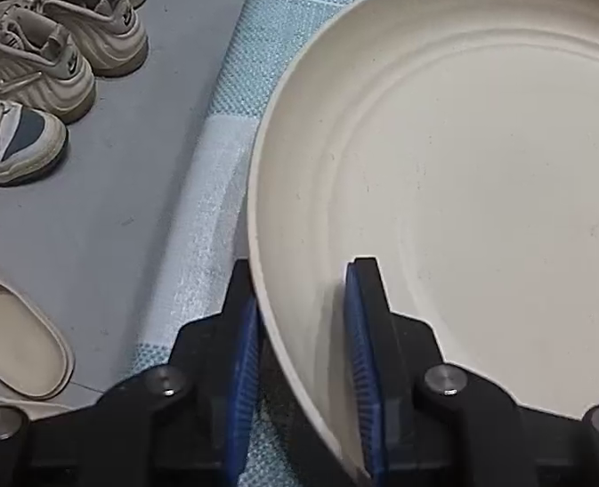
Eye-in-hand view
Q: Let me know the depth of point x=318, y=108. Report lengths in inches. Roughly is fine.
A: ~6in
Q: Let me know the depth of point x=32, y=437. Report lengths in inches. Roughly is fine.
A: ~3in
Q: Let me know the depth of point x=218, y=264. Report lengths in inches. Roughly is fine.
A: ~6in
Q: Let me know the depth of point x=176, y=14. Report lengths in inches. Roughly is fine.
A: ~30in
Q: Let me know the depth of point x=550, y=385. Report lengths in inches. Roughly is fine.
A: ~5in
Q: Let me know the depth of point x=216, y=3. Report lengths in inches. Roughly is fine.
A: ~30in
